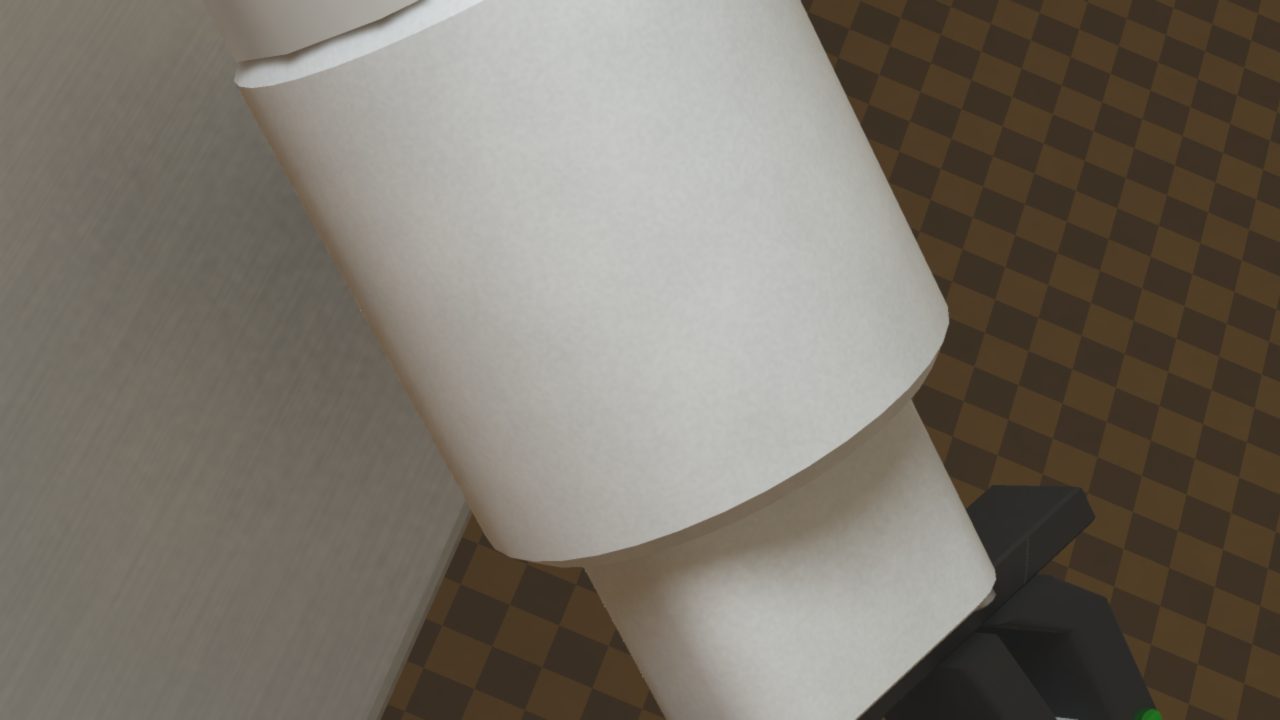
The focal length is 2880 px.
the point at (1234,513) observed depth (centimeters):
183.8
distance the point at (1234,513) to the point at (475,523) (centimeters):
50.0
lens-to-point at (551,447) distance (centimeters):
34.9
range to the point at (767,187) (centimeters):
34.3
